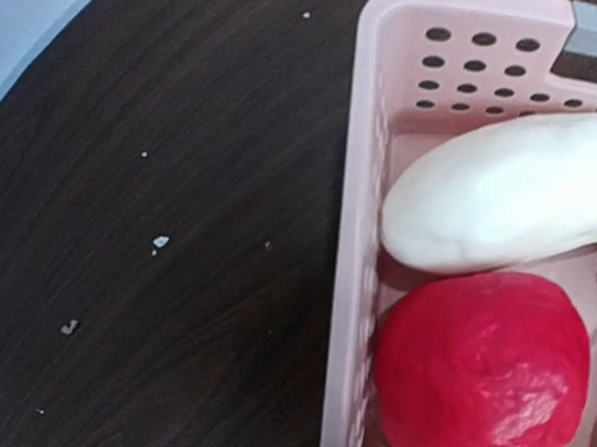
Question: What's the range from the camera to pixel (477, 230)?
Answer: 4.8 in

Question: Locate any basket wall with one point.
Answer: (345, 331)

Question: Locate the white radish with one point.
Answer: (531, 190)

